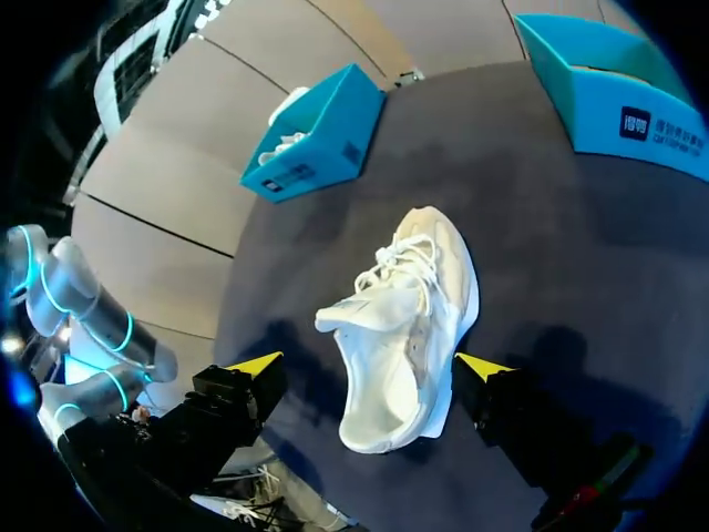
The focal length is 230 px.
Estimate the distance from the camera to the surface at (566, 293).
around 19.0 centimetres
Estimate the distance from the camera to the surface at (445, 299).
around 22.2 centimetres
Estimate the distance from the camera to the surface at (356, 137).
around 43.8 centimetres
Estimate the distance from the camera to the surface at (497, 183).
around 27.4 centimetres
